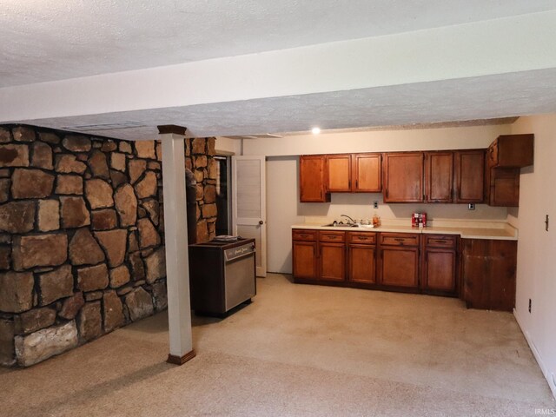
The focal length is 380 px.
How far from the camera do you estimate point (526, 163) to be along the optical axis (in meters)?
3.73

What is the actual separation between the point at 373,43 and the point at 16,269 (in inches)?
127

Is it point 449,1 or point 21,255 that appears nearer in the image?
point 449,1

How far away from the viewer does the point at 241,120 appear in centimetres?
277

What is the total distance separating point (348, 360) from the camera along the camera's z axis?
10.7ft

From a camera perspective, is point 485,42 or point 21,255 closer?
point 485,42

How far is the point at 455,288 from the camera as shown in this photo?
4.98m

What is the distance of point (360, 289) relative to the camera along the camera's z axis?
5.46 metres

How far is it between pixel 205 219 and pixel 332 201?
2.10 meters

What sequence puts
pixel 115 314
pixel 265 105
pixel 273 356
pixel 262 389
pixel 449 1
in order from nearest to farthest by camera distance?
1. pixel 449 1
2. pixel 265 105
3. pixel 262 389
4. pixel 273 356
5. pixel 115 314

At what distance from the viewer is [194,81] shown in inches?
88.5

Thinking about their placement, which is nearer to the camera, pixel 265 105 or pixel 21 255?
pixel 265 105

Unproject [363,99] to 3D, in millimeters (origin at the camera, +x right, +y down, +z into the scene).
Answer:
(477, -608, 2105)

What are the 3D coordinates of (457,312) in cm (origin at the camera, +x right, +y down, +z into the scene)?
(210, 122, 443)

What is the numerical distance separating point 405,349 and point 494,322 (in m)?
1.33

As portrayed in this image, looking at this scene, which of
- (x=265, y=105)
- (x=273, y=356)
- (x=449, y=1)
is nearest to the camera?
(x=449, y=1)

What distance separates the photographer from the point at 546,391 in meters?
2.72

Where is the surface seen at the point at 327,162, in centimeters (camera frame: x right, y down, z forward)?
(75, -71, 580)

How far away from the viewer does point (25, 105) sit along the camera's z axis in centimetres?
275

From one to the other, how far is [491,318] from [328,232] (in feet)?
7.54

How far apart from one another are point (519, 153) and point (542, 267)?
1.21 m

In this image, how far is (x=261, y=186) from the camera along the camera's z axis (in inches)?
237

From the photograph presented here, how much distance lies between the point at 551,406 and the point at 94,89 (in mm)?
3728
